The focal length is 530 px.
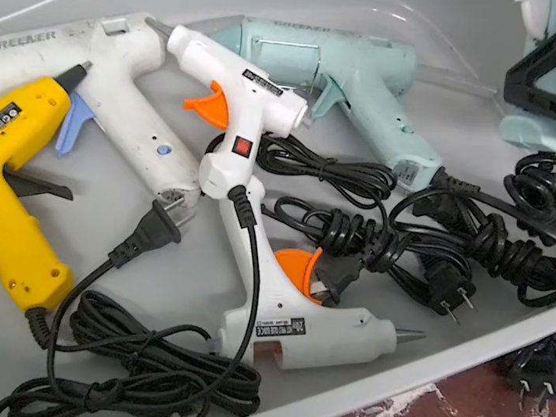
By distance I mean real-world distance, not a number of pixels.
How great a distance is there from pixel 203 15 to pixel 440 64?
0.674ft

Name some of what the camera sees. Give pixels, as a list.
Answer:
- coiled black cords [465,237]

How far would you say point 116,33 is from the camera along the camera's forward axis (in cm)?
36.0

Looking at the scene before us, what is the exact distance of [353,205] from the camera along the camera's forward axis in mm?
377

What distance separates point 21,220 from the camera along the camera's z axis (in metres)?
0.282

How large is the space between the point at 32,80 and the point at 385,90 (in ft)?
0.780

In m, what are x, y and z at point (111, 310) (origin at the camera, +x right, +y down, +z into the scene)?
(-0.092, 0.052, 0.281)

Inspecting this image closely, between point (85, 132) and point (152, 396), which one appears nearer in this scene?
point (152, 396)

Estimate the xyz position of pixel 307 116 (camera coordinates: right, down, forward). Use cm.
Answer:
(2.0, -6.5, 40.2)

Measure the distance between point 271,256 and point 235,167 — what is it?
0.055m

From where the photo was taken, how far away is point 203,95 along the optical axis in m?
0.394

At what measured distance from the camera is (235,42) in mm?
386

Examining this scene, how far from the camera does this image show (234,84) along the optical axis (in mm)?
341

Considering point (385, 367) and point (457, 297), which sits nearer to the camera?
point (385, 367)

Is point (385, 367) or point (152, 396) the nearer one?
point (152, 396)

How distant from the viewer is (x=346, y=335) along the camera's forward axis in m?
0.302

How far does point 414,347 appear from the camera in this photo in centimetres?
32.4

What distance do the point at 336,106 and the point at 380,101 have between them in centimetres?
5.7
